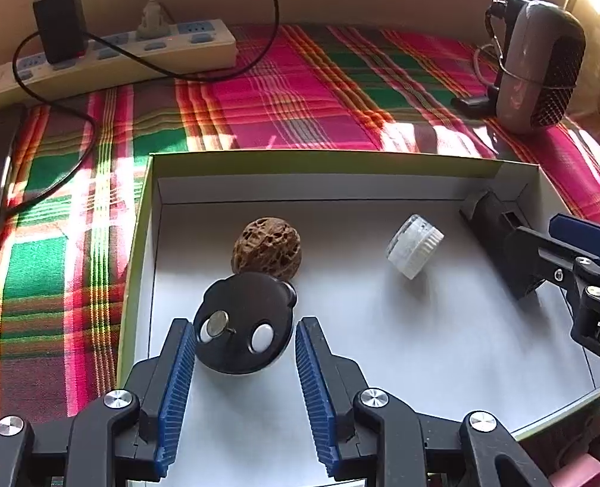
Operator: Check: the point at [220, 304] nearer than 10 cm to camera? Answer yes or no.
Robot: no
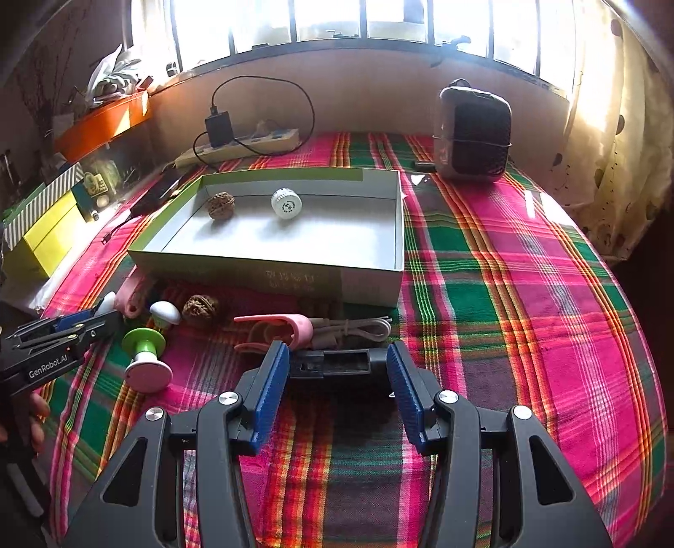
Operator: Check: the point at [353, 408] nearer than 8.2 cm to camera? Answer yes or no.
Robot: no
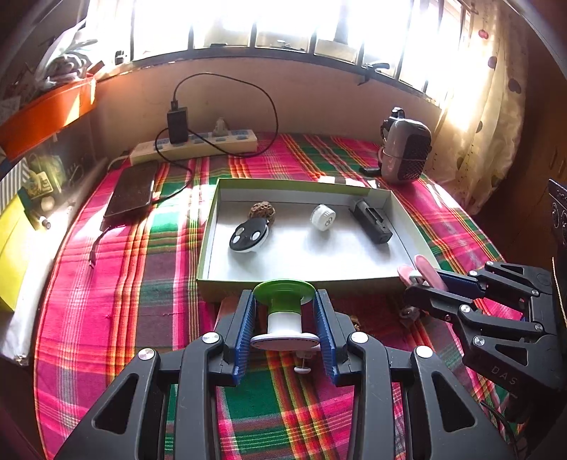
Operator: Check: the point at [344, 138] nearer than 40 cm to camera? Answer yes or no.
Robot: no
